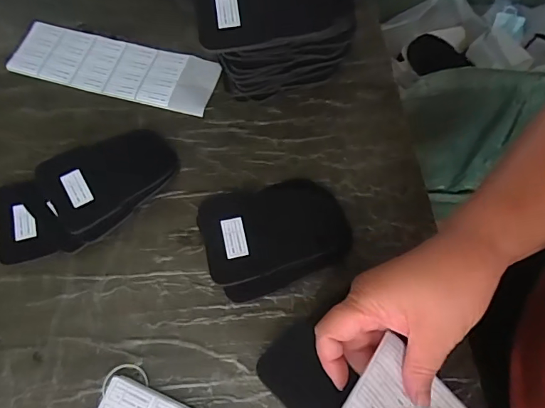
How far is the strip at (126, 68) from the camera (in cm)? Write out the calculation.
Edges: (19, 45), (214, 90)
Actual size ~ 24.4 cm
Size in pixels = sqrt((214 - 19)**2 + (90 - 45)**2) = 200 px
Focal length ~ 430 px
Distance from the camera = focal length * actual size / size in pixels = 430 * 24.4 / 200 = 52.5 cm
